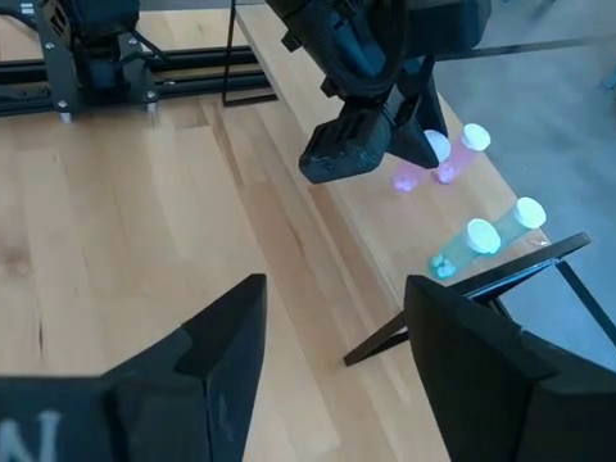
Operator: Given point (443, 371) and point (4, 121), return the one farther from the camera.
Robot: point (4, 121)
Operator: So how far away from us is point (354, 311) in this picture (cm)?
Robot: roughly 49.1 cm
Operator: Out of point (202, 243) and point (551, 39), which is closer in?
Robot: point (202, 243)
Operator: How far away does point (531, 99) sit from the point where this was shot (cm)?
Robot: roughly 241.9 cm
Operator: Can you tell how far point (533, 116) is from the camera (cm)?
Robot: roughly 233.3 cm
Operator: Quick check: how far is point (533, 116) from point (551, 39) (cm)?
Robot: roughly 94.9 cm
